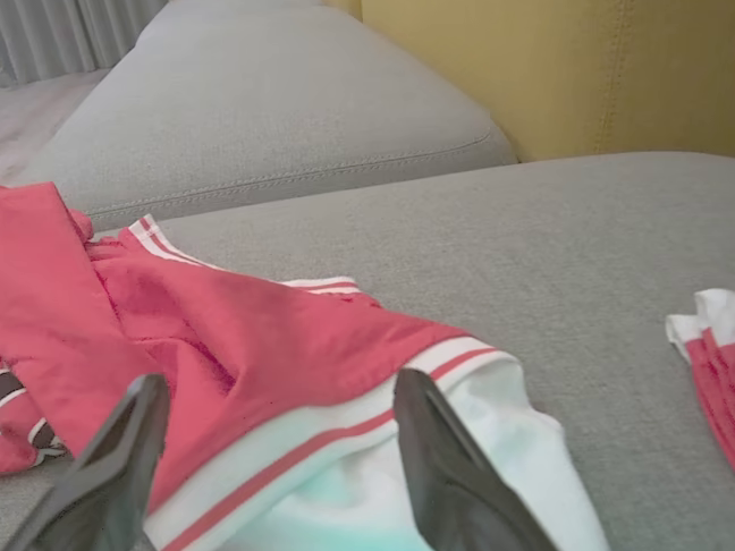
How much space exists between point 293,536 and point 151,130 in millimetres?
575

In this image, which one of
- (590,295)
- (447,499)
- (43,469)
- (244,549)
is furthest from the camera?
(590,295)

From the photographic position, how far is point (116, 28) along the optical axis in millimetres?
3233

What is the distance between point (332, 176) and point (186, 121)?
0.636 ft

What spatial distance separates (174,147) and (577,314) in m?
0.463

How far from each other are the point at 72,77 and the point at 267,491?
371.3cm

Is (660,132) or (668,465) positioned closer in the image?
(668,465)

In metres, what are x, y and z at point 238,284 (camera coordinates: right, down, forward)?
(-0.048, 0.003, 0.207)

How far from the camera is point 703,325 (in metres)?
0.216

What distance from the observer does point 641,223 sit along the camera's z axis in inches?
12.49

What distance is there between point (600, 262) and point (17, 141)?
243.7cm

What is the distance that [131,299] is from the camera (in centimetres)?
22.1

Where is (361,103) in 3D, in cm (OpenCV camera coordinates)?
(-0.9, -18.2, 63.2)

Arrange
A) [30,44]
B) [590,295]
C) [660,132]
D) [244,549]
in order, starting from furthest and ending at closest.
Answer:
[30,44] > [660,132] > [590,295] > [244,549]

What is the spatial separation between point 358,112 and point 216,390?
48.4 cm

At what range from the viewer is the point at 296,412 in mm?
168

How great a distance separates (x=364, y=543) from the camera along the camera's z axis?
14.1 centimetres

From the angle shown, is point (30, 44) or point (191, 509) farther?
point (30, 44)

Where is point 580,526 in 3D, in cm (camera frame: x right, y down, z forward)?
(5.6, 6.6, 15.1)

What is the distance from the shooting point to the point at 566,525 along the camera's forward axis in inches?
5.93

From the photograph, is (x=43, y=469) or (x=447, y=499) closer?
(x=447, y=499)

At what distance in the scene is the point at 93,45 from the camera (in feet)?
10.633

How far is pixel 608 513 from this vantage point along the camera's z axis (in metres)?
0.164
